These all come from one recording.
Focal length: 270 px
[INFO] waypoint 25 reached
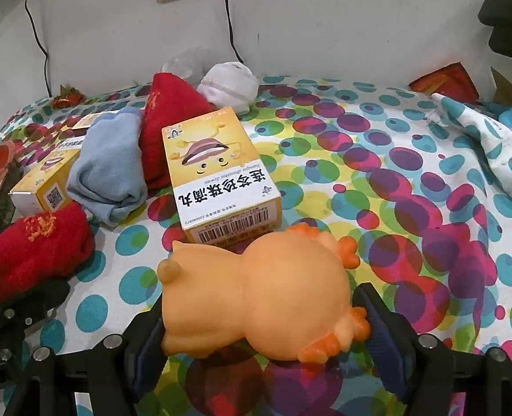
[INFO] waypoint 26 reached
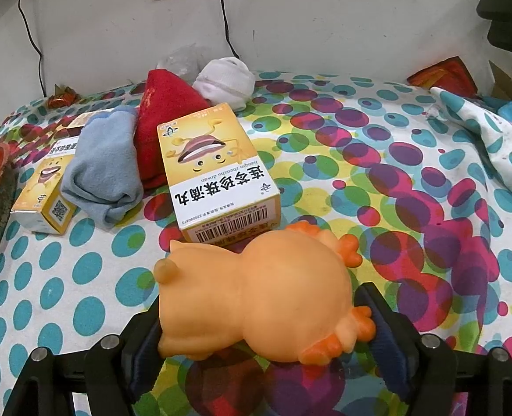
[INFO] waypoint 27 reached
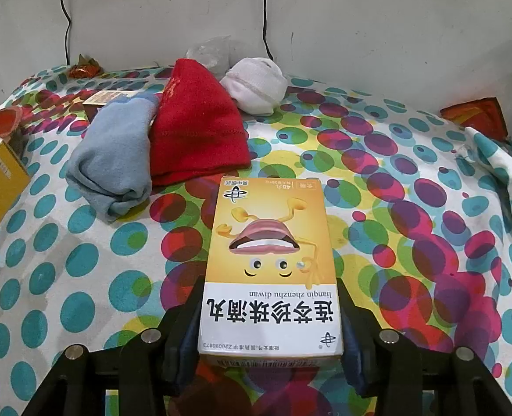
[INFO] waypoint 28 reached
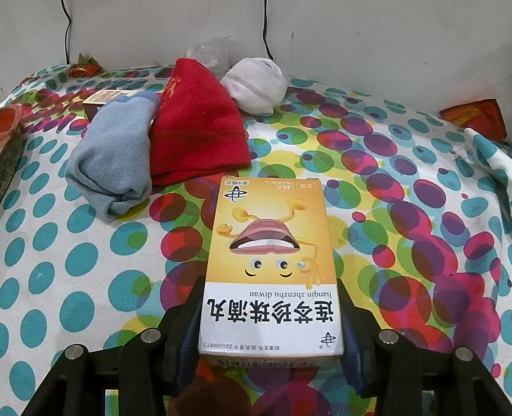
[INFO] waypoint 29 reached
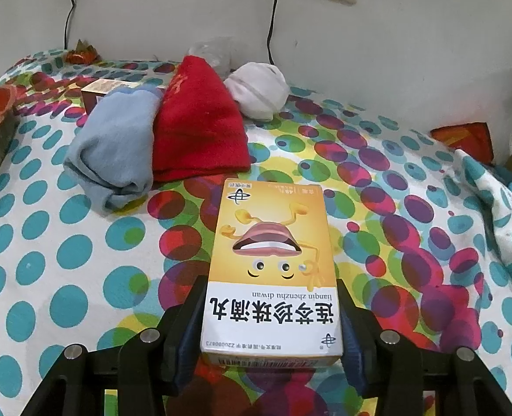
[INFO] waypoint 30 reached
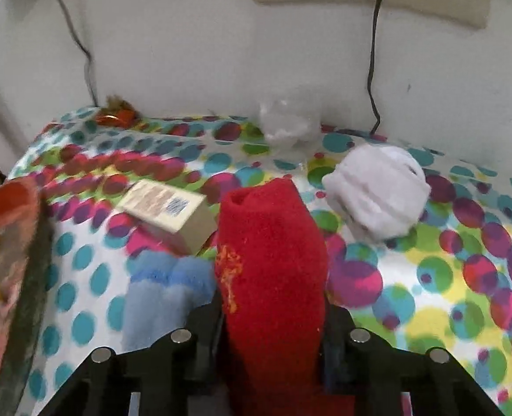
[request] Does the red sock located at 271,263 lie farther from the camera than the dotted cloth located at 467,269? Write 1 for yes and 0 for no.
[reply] 0
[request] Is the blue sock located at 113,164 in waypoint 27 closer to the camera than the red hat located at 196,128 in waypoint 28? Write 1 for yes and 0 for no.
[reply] 1
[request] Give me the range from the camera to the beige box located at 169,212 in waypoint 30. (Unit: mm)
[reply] Roughly 151 mm.
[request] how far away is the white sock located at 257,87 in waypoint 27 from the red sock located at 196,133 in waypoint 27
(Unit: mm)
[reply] Roughly 67 mm.
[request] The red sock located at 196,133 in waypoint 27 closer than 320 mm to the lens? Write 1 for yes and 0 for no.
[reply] 1
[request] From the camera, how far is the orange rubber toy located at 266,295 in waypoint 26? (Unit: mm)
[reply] Roughly 81 mm.
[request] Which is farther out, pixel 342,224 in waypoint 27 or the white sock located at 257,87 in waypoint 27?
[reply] The white sock located at 257,87 in waypoint 27.
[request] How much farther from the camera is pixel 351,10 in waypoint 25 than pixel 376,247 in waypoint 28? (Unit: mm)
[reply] 75 mm.
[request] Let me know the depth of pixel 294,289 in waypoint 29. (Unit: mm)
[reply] Roughly 94 mm.
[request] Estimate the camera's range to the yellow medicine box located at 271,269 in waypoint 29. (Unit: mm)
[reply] Roughly 99 mm.
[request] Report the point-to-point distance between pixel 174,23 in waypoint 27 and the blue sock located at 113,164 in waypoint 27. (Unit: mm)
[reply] Roughly 245 mm.
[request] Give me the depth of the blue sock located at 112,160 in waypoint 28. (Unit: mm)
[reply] Roughly 132 mm.
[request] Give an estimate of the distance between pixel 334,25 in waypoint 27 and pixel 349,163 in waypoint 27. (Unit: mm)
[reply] Roughly 158 mm.
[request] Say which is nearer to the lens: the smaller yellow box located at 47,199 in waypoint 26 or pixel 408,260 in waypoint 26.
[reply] Pixel 408,260 in waypoint 26.
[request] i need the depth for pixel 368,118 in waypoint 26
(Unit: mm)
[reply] Roughly 209 mm.
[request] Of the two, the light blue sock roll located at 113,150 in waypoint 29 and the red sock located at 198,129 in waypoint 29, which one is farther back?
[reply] The red sock.
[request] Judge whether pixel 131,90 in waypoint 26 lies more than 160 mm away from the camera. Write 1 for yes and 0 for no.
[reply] 1
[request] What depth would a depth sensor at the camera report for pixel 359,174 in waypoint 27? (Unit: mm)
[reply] Roughly 175 mm.
